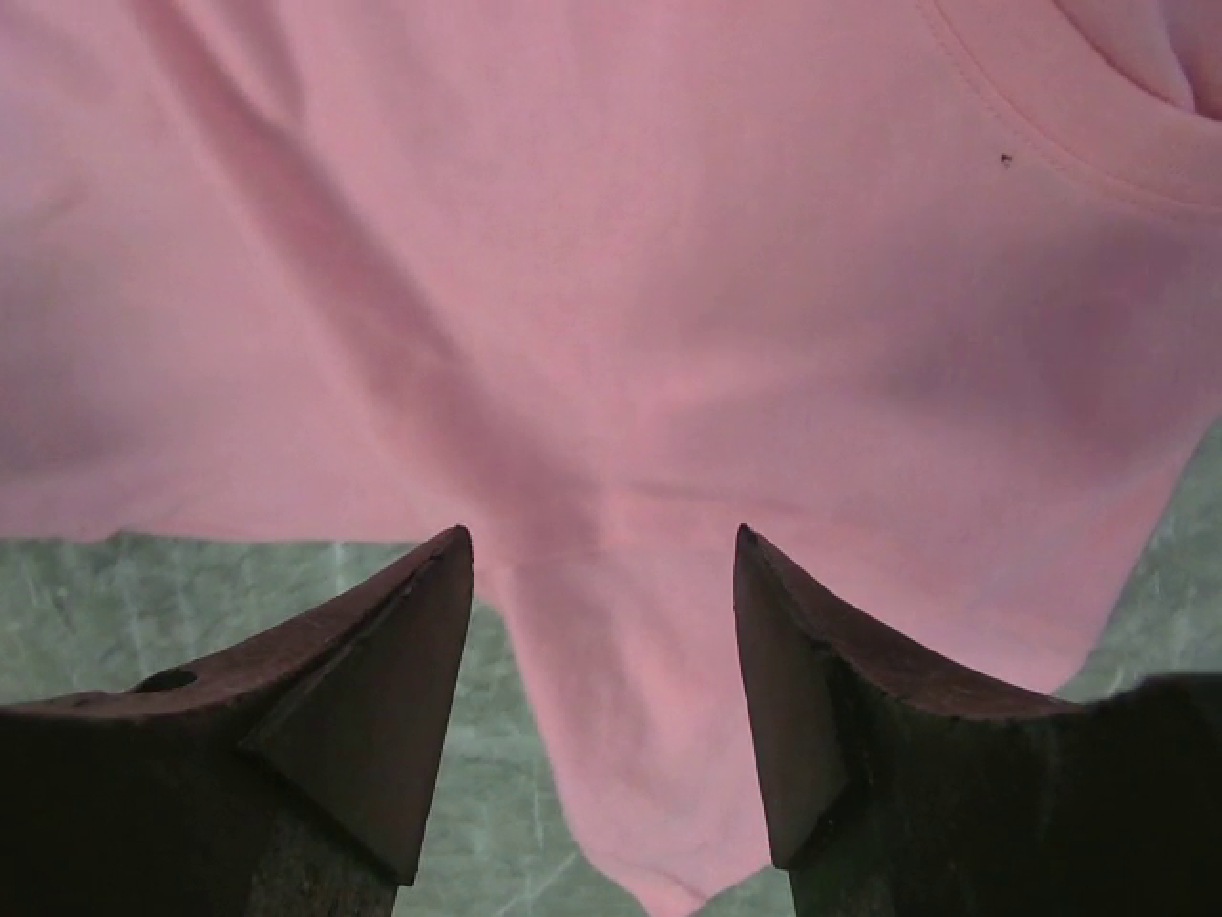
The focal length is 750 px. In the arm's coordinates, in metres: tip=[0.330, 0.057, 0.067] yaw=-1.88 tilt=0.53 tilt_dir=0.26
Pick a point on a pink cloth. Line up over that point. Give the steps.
Pink cloth: at (600, 285)
Where the gripper would land: (676, 434)
Gap right in the picture ~ -0.021 m
Gap up in the picture ~ 0.039 m
Picture right, in the arm's axes = (cos(yaw), sin(yaw)) = (cos(-1.88), sin(-1.88)) = (-0.304, -0.953)
Picture up, in the arm's axes = (-sin(yaw), cos(yaw)) = (0.953, -0.304)
Move = gap right * picture right + gap up * picture up = -0.021 * (-0.304, -0.953) + 0.039 * (0.953, -0.304) = (0.044, 0.008) m
Goal = tip + move = (0.330, 0.057) + (0.044, 0.008) = (0.374, 0.065) m
Distance to move = sqrt(0.044**2 + 0.008**2) = 0.045 m
Already lined up (within 0.02 m)? 0.045 >= 0.02, so no
